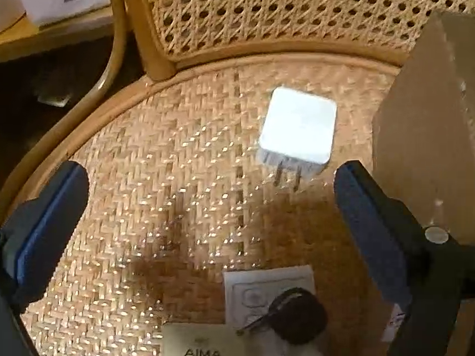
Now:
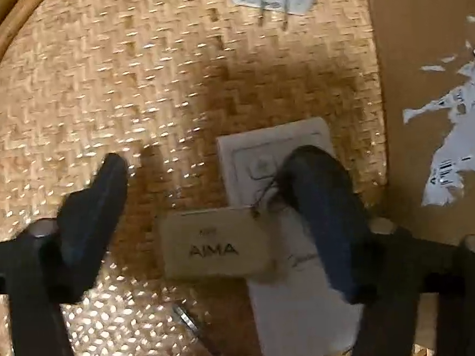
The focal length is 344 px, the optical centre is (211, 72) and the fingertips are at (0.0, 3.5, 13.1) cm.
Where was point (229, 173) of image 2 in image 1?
[228, 299]
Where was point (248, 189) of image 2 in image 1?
[241, 313]
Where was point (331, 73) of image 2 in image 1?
[328, 228]
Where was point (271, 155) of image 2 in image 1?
[264, 290]
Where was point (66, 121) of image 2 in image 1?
[106, 237]
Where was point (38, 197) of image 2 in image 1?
[73, 289]
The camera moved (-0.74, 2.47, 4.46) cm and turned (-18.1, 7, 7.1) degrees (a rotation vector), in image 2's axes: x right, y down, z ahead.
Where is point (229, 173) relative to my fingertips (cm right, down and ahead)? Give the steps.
In image 1: (228, 299)
Lens distortion: too large to triangulate
Estimated depth ≈ 14.0 cm
Right of the camera = (x − centre x) × depth / focal length = (229 − 211) × 14.0 / 344 = 0.7 cm
Down from the camera = (y − centre y) × depth / focal length = (173 − 72) × 14.0 / 344 = 4.1 cm
Offset = (right, down, depth) − fingertips = (0.7, 4.1, 14.0) − (0.0, 3.5, 13.1) = (0.7, 0.6, 0.9) cm
Between the fingers? maybe
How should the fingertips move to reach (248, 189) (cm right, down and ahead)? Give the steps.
In image 1: (241, 313)
Lens distortion: too large to triangulate
Estimated depth ≈ 13.7 cm
Right of the camera ≈ 1.5 cm
Down from the camera ≈ 4.9 cm
Offset = (right, down, depth) − fingertips = (1.5, 4.9, 13.7) − (0.0, 3.5, 13.1) = (1.5, 1.4, 0.6) cm
Between the fingers? maybe
